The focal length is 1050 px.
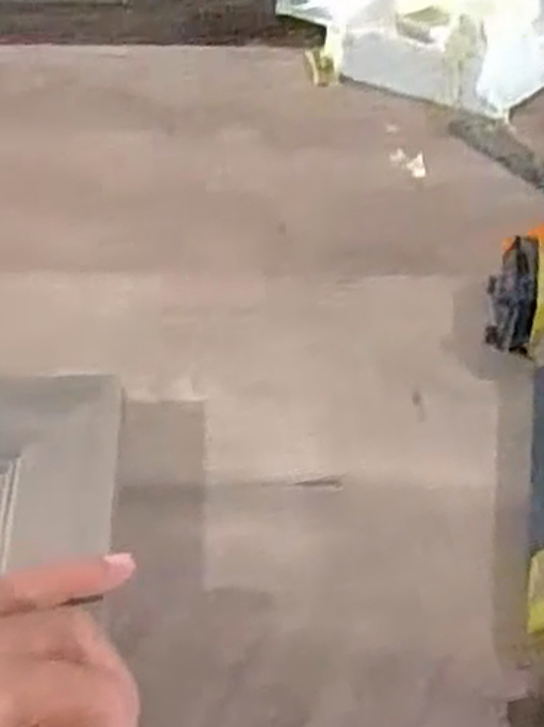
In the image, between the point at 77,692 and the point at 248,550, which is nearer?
the point at 77,692

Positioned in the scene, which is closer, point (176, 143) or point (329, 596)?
point (329, 596)

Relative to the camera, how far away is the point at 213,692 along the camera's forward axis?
0.380 metres

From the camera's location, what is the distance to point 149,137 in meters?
0.540

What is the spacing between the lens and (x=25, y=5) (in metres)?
0.566

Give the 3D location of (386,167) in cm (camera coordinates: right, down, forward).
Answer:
(5.9, -10.1, 53.2)

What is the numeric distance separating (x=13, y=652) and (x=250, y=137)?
30.3 centimetres

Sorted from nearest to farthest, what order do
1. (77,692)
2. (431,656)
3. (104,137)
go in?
(77,692)
(431,656)
(104,137)

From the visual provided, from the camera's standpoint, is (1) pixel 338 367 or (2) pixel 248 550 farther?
(1) pixel 338 367

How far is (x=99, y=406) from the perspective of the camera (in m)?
0.423

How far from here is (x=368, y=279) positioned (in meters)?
0.493

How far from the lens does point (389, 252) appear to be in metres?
0.501

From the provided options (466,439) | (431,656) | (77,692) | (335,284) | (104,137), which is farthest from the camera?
(104,137)

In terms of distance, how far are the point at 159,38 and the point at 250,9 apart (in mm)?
57

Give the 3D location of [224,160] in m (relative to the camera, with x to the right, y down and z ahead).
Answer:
(-0.024, -0.105, 0.533)

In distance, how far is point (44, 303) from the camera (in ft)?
1.571

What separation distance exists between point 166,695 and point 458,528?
0.127 m

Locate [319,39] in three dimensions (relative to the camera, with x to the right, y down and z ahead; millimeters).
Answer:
(27, -183, 579)

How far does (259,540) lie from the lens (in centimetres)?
41.4

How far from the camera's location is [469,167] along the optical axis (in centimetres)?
52.7

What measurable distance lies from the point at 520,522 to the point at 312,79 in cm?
28.6

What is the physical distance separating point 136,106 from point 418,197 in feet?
0.528

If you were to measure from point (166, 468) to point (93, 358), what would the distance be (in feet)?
0.219
